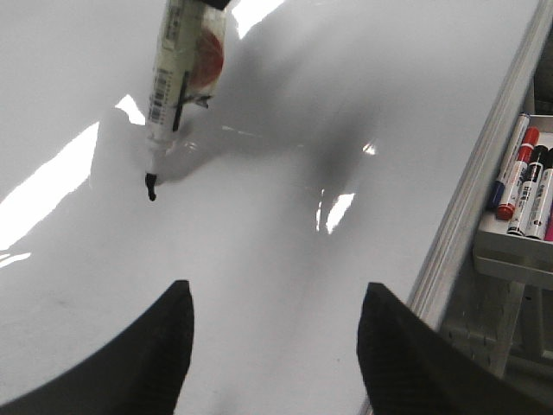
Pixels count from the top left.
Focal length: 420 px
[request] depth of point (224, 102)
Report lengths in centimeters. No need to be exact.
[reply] around 25 cm
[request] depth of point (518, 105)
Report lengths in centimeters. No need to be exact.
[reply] around 31 cm
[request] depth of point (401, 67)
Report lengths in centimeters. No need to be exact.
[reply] around 31 cm
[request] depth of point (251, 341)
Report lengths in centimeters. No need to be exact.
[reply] around 18 cm
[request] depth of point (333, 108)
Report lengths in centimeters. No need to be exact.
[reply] around 27 cm
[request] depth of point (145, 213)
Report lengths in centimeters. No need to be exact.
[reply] around 20 cm
